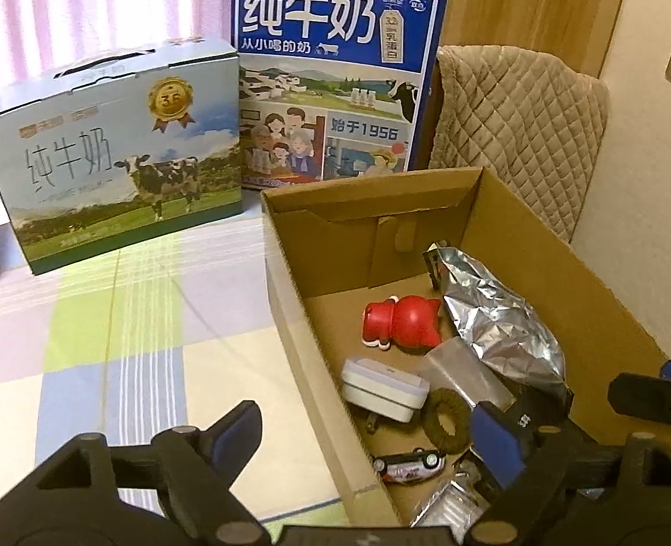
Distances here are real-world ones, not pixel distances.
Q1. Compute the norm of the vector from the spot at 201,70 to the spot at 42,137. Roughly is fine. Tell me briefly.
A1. Looks like 0.17 metres.

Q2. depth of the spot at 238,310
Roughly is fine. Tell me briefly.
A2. Around 0.41 metres.

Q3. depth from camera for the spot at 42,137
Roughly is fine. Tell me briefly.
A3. 0.34 metres, roughly.

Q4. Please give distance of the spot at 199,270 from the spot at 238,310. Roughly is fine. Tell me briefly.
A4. Roughly 0.07 metres.

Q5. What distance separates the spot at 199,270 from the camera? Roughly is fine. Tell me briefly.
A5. 0.45 metres or so.

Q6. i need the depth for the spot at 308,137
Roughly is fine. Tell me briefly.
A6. Around 0.50 metres.

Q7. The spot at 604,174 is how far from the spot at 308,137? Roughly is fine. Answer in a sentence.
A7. It's about 0.61 metres.

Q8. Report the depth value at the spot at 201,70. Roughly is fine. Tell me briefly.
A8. Roughly 0.38 metres.

